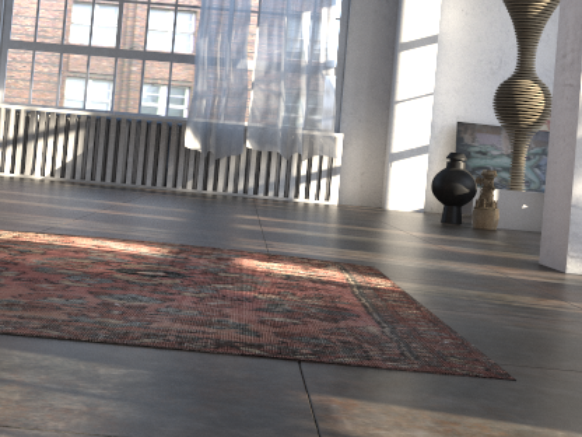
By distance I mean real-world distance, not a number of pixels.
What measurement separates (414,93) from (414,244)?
24.0ft

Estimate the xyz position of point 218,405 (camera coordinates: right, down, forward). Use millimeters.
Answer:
(-125, 321, 2164)

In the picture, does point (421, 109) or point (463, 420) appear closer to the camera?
point (463, 420)

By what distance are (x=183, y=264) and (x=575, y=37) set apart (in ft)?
9.49

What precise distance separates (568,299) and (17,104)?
11.2 metres

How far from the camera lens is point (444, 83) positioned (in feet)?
50.2

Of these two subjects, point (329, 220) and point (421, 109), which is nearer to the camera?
point (329, 220)

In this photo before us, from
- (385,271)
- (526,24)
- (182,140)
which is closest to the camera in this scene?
(385,271)

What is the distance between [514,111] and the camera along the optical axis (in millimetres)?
12286

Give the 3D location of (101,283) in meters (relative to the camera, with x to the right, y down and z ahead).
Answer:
(-0.58, 0.20, 3.82)

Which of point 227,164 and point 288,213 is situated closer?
point 288,213

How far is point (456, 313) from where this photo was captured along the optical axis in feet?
13.2

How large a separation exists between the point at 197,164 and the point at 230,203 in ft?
9.53

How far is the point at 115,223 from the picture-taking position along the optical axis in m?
7.17

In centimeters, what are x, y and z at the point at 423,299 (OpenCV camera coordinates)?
(46, 28, 439)

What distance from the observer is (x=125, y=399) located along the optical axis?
2.13m

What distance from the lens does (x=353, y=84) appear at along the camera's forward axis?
1527 cm

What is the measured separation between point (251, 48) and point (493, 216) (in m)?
4.94

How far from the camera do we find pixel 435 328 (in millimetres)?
3542

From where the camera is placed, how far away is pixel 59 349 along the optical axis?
8.47ft

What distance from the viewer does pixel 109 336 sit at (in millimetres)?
2780

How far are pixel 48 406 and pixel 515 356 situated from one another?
1.48 meters

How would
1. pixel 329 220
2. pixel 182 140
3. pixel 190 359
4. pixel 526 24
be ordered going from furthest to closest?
pixel 182 140
pixel 526 24
pixel 329 220
pixel 190 359
